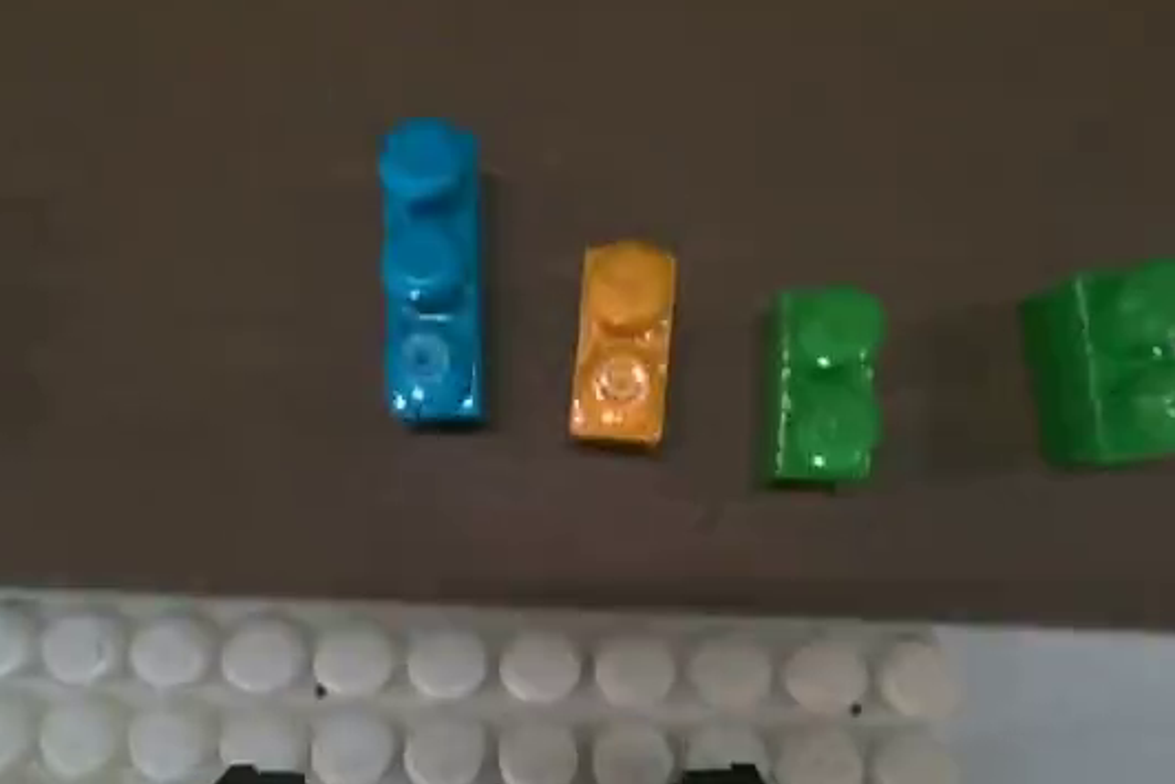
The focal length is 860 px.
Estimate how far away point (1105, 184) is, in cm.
31.0
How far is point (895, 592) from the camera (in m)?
0.314
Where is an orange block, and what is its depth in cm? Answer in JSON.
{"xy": [623, 345], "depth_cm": 27.2}
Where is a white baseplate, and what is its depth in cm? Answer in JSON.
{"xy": [500, 729], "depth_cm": 28.8}
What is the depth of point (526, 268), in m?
0.318
